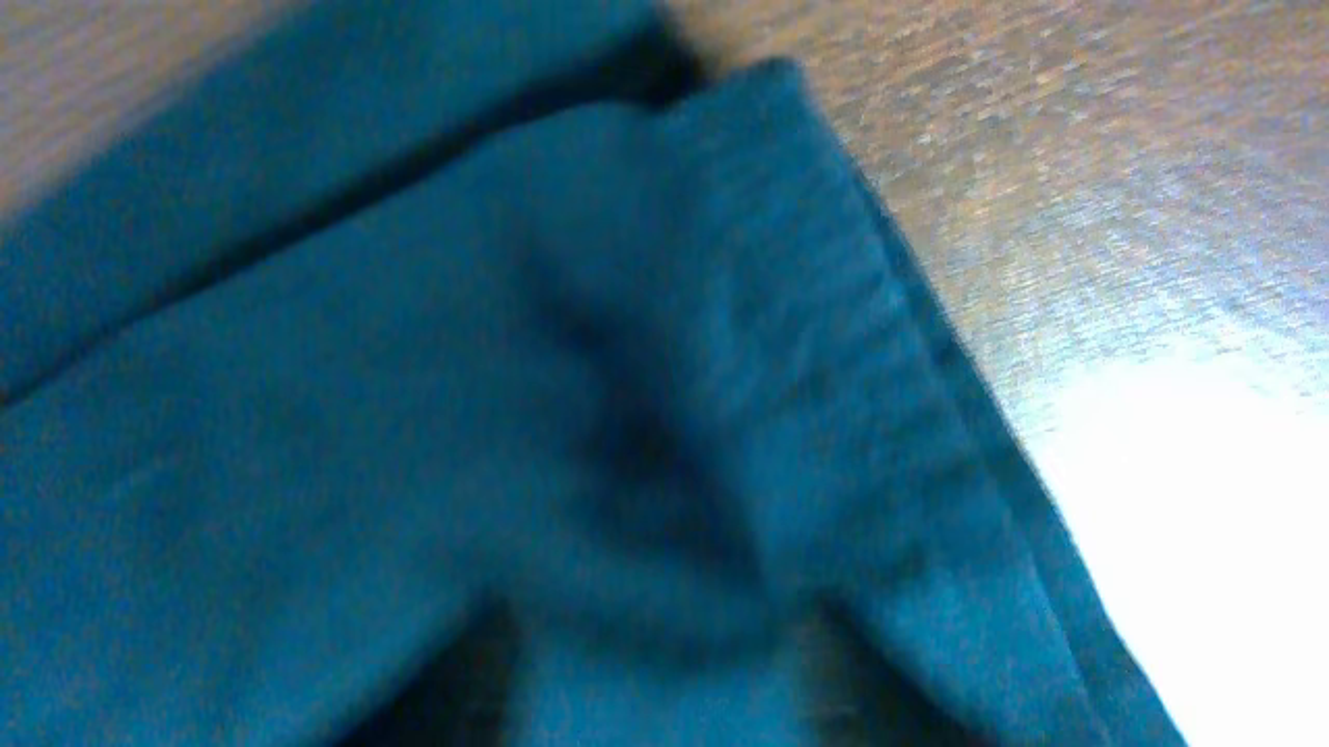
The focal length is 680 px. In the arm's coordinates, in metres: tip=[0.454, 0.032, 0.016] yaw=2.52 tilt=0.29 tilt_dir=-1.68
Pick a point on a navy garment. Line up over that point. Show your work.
Navy garment: at (478, 339)
Going straight down, the gripper lands at: (677, 548)
Offset right in the picture ≈ -0.036 m
Offset up in the picture ≈ 0.036 m
Picture right, in the arm's axes = (cos(yaw), sin(yaw)) = (cos(2.52), sin(2.52)) = (-0.813, 0.582)
Picture up, in the arm's axes = (-sin(yaw), cos(yaw)) = (-0.582, -0.813)
Move = offset right · picture right + offset up · picture up = -0.036 · (-0.813, 0.582) + 0.036 · (-0.582, -0.813) = (0.008, -0.050) m
Goal = tip + move = (0.454, 0.032) + (0.008, -0.050) = (0.462, -0.018) m
Distance to move = √(0.008² + (-0.050)²) = 0.051 m
Already lined up (within 0.02 m)? 0.051 ≥ 0.02, so no
